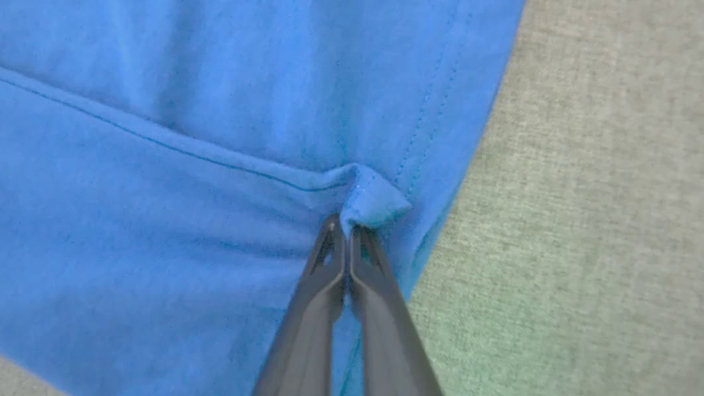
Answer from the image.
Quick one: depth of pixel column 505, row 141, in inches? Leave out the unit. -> 3.7
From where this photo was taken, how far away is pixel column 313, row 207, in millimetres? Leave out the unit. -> 96
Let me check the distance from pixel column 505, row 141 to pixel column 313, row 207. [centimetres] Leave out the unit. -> 5.9
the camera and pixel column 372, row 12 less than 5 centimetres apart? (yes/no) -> no
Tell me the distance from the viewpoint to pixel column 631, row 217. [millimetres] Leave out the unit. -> 95
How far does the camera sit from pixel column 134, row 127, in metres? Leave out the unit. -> 0.096
